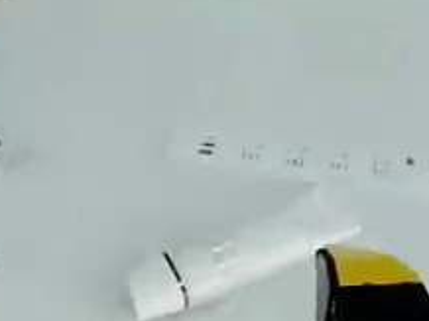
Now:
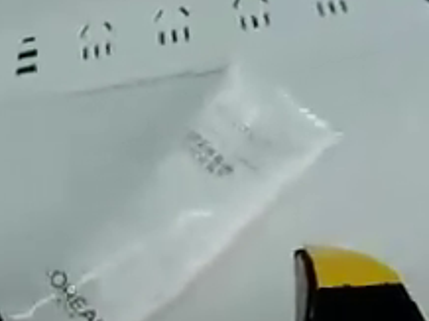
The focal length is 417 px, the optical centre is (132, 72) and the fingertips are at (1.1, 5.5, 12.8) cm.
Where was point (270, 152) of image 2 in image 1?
[327, 228]
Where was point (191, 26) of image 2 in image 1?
[305, 159]
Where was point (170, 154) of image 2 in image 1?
[275, 215]
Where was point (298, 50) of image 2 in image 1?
[356, 186]
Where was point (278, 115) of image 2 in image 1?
[336, 212]
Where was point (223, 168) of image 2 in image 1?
[301, 227]
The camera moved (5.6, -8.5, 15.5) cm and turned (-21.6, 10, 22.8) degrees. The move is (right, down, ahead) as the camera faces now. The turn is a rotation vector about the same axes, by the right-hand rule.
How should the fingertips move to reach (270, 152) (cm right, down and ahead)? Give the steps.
In image 1: (327, 228)
Lens distortion: too large to triangulate
Depth by eye ≈ 17.4 cm
Right of the camera ≈ 6.1 cm
Down from the camera ≈ 3.5 cm
From the fingertips = (right, down, depth) − fingertips = (6.1, 3.5, 17.4) − (1.1, 5.5, 12.8) = (5.0, -2.0, 4.6) cm
Would closing now pinch that exact spot? no
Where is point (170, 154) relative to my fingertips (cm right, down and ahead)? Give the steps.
In image 1: (275, 215)
Lens distortion: too large to triangulate
Depth by eye ≈ 18.6 cm
Right of the camera = (x − centre x) × depth / focal length = (170 − 132) × 18.6 / 417 = 1.7 cm
Down from the camera = (y − centre y) × depth / focal length = (154 − 72) × 18.6 / 417 = 3.7 cm
From the fingertips = (right, down, depth) − fingertips = (1.7, 3.7, 18.6) − (1.1, 5.5, 12.8) = (0.6, -1.8, 5.8) cm
Would closing now pinch that exact spot? no
